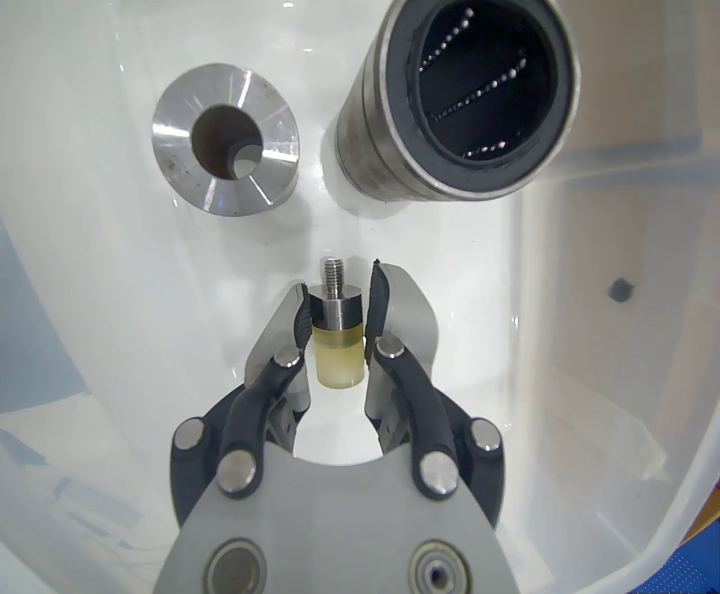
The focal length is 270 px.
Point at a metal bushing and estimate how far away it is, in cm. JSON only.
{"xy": [226, 141], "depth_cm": 8.8}
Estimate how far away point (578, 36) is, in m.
0.091
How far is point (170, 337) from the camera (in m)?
0.132
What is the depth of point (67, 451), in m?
0.144
